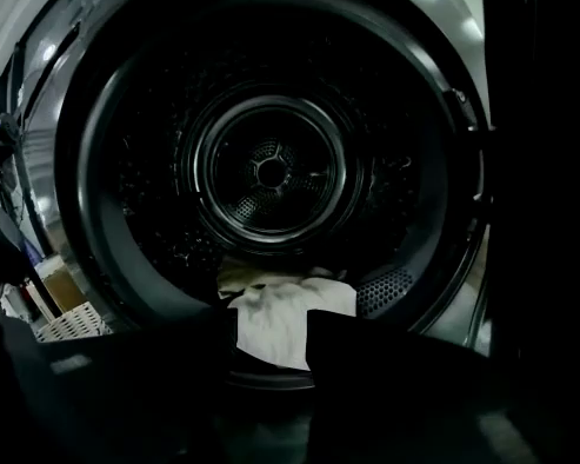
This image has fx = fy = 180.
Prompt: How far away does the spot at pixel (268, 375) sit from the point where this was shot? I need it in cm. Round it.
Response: I'd estimate 21 centimetres.

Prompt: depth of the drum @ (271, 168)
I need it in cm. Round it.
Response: Estimated at 56 centimetres.

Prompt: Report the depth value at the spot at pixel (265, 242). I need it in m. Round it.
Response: Estimated at 0.60 metres.

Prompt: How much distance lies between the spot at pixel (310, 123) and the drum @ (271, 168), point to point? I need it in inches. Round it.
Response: About 8 inches apart.

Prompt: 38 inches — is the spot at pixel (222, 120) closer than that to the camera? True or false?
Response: True

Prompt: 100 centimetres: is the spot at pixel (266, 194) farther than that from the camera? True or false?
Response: False

